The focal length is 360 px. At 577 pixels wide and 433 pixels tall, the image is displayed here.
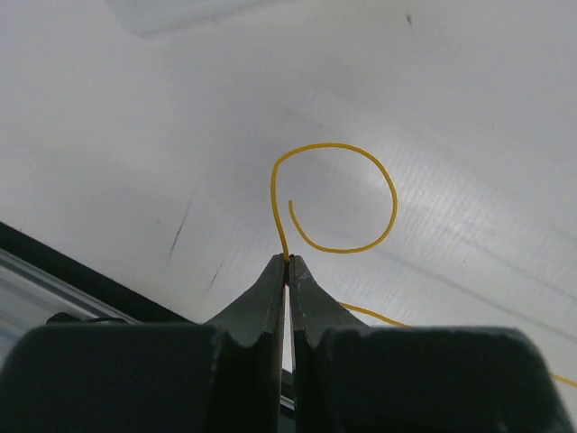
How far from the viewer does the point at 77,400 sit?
3.1 centimetres

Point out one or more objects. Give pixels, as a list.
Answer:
- yellow cable (394, 194)

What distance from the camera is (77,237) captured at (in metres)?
0.312

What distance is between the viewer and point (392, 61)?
23.1cm

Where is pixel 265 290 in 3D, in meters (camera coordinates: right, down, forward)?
(-0.007, 0.019, 0.105)

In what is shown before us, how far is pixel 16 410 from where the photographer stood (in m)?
0.031

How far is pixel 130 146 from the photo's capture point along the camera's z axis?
0.282 m

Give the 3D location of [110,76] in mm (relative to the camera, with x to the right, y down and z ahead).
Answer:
(-135, -112, 268)

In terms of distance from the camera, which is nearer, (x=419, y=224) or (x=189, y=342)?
(x=189, y=342)

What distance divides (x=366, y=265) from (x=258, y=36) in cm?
17.9

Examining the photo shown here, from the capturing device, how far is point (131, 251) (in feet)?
1.000

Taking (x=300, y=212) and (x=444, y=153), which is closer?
(x=444, y=153)

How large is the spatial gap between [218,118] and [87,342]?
247mm

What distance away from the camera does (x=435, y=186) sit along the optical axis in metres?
0.244

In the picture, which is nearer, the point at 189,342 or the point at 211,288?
the point at 189,342

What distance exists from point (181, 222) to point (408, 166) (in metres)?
0.178

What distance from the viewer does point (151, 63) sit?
0.855ft

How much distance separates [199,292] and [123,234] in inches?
3.19
